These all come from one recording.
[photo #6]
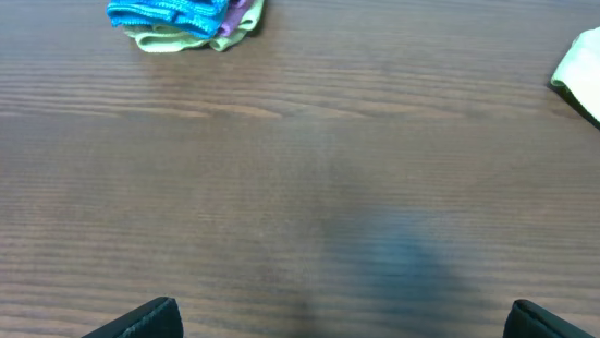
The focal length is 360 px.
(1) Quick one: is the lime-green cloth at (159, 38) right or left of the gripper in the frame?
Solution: Left.
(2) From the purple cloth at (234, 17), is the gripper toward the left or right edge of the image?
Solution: Right.
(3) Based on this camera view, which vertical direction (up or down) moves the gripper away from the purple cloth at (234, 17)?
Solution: Down.
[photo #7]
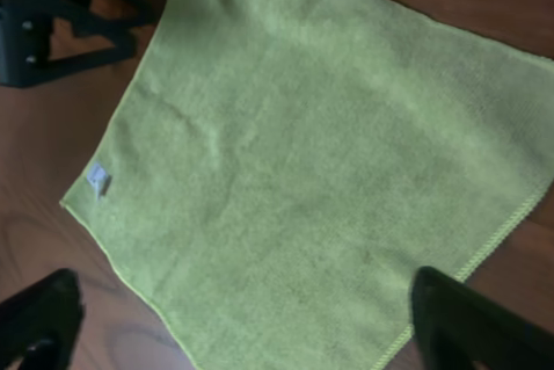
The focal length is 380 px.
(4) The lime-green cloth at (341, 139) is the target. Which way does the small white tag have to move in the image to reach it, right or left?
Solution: Right.
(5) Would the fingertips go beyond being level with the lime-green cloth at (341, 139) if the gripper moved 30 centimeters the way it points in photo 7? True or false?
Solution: True.
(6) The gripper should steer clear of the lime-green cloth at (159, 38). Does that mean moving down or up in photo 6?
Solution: Down.
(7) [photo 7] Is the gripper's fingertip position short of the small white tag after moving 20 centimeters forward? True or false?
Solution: True.
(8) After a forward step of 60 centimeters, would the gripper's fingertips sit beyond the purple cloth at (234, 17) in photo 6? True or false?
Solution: True.
